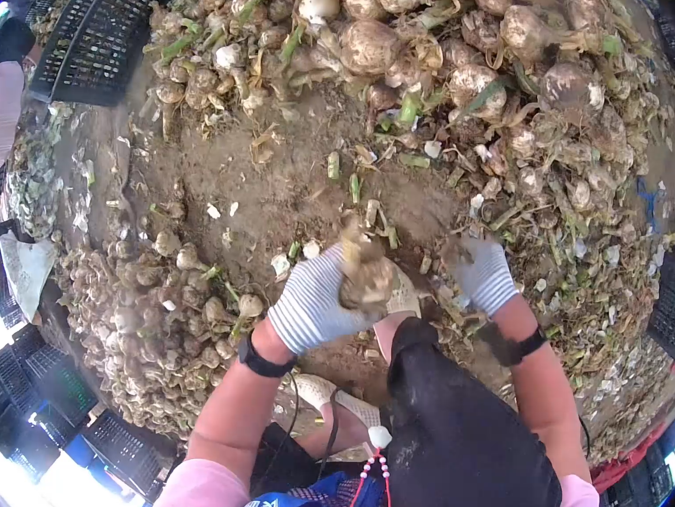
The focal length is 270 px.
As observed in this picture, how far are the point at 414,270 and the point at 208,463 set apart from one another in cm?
42.0

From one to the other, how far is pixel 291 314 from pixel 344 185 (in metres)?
0.251

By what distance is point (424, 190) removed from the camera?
1.377 ft

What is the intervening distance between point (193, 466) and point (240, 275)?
1.271 ft

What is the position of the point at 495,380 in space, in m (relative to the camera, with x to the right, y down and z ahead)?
(0.373, 0.298, 0.508)

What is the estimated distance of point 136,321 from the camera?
0.461m

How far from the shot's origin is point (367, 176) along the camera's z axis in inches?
17.01

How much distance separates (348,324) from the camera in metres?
0.264

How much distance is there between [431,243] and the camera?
1.454ft

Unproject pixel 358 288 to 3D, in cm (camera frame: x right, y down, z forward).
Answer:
(2.1, 3.5, 26.7)

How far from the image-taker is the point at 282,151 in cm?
43.8

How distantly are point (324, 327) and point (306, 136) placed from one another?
0.322 metres

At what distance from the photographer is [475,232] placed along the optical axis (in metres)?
0.416

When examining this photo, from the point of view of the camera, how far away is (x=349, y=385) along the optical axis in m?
0.567

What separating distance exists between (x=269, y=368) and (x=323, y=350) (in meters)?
0.310

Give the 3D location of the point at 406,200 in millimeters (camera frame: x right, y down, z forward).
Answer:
(113, -86, 429)

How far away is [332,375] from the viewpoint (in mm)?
567

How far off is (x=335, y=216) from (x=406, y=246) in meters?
0.132
